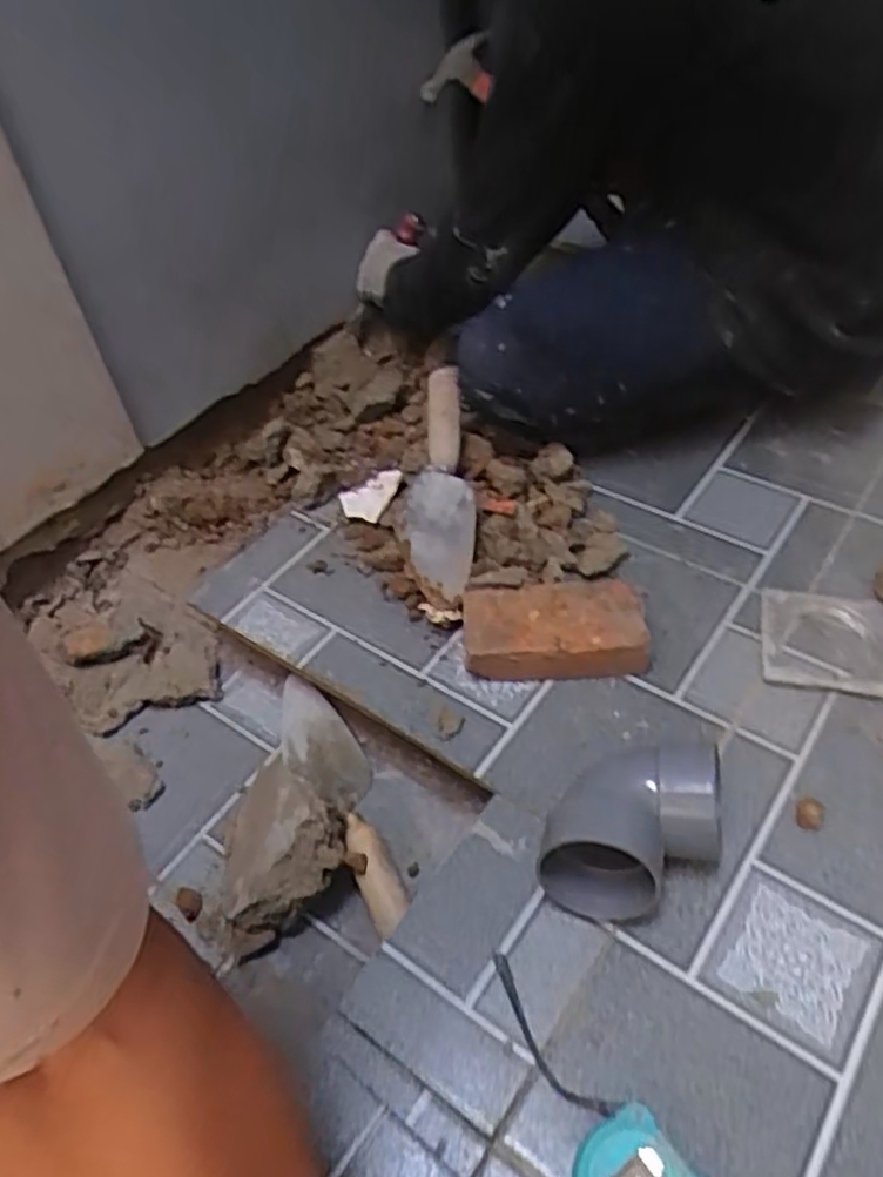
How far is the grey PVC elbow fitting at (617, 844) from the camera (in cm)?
56.6
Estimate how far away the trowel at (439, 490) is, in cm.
78.9
